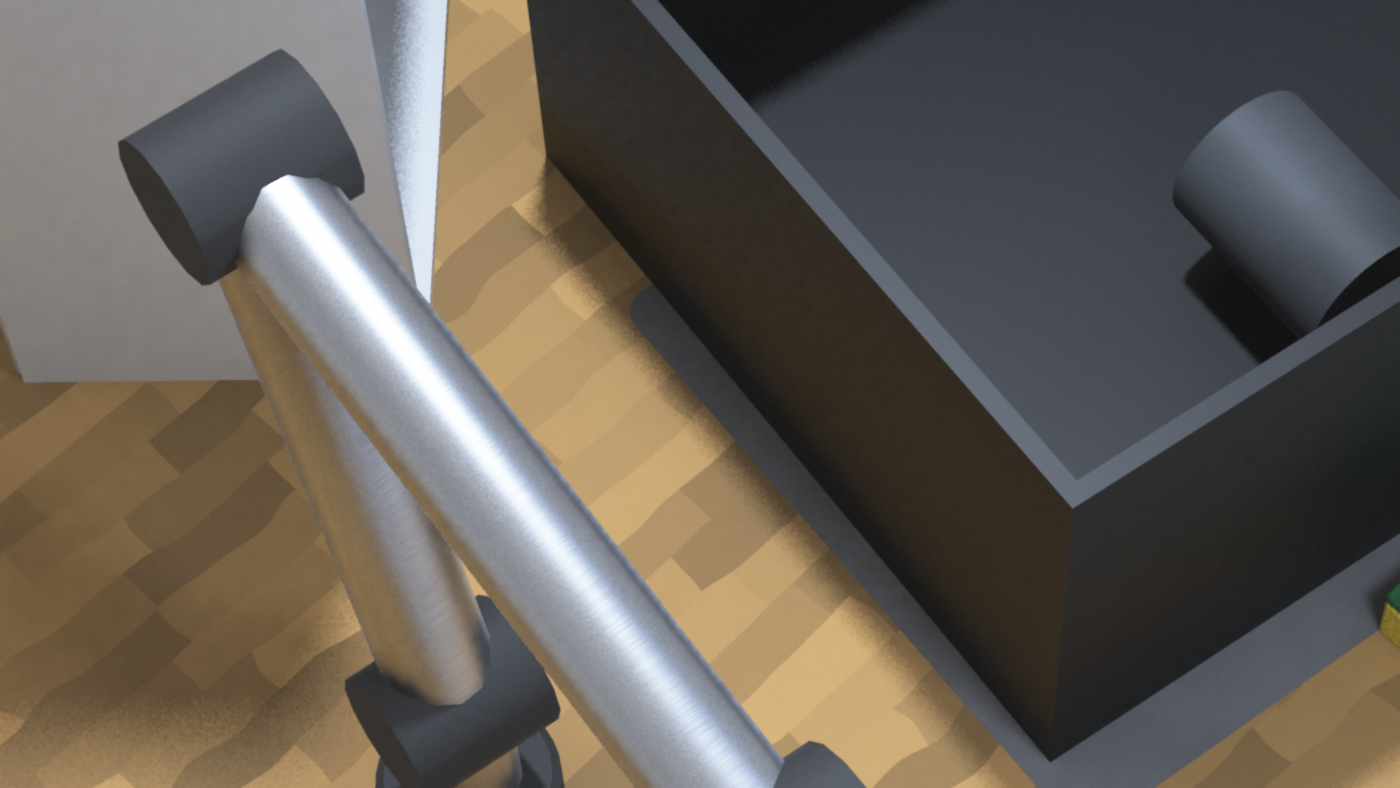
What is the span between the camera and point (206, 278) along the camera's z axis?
136.9 cm

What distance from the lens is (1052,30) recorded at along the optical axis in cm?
187.1

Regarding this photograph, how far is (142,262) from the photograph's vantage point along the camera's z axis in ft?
5.59

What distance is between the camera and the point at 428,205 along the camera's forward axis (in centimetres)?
182.2

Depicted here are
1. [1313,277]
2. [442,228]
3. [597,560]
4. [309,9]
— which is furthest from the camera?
[442,228]

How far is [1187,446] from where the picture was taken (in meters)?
1.50

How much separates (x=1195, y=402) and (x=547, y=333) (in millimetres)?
302

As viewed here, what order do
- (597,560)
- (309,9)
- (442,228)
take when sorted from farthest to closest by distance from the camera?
(442,228) → (309,9) → (597,560)

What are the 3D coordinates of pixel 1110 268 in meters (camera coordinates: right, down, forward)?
(0.192, -0.059, 1.796)

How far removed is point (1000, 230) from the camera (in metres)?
1.81

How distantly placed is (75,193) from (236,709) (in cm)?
23.8

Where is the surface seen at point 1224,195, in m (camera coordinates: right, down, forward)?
(0.235, -0.089, 1.718)

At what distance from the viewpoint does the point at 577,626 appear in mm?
1314

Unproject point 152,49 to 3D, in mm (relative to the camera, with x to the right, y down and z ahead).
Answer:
(-224, -141, 1569)

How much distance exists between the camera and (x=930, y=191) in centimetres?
182.3

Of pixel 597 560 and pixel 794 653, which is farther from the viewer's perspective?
pixel 794 653

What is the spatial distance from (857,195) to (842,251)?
27.4cm

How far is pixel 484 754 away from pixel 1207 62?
0.54m

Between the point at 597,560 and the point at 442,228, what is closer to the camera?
the point at 597,560

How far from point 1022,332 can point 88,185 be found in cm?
43.7

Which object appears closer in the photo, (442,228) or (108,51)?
(108,51)

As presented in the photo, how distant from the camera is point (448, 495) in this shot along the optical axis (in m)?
1.33

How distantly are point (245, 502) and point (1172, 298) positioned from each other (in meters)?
0.44
